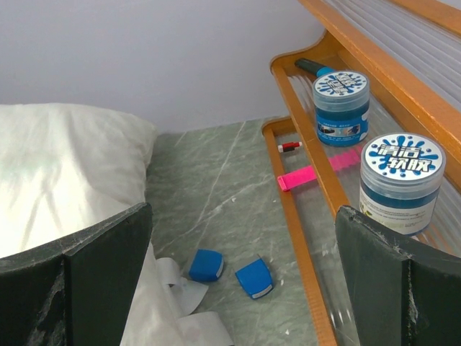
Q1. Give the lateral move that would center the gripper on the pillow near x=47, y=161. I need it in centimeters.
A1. left: 24

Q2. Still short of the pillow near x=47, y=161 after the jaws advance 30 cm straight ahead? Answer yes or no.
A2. No.

